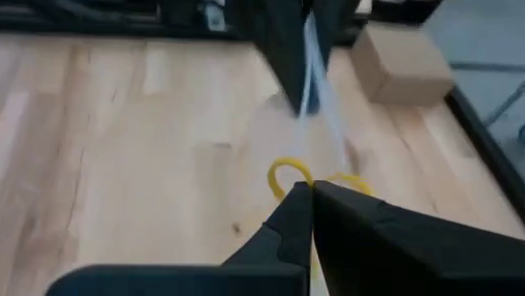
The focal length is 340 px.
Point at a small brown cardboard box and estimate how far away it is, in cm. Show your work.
Location: (399, 63)
Endpoints: (352, 62), (447, 65)
Span in the image = sqrt((447 - 352)^2 + (65 - 62)^2) = 95 px
Real span: about 12.6 cm
Distance = focal length * real span / span in the image = 340 * 12.6 / 95 = 45.1 cm
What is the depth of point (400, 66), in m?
0.427
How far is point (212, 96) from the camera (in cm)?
39.6
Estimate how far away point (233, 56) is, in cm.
44.7
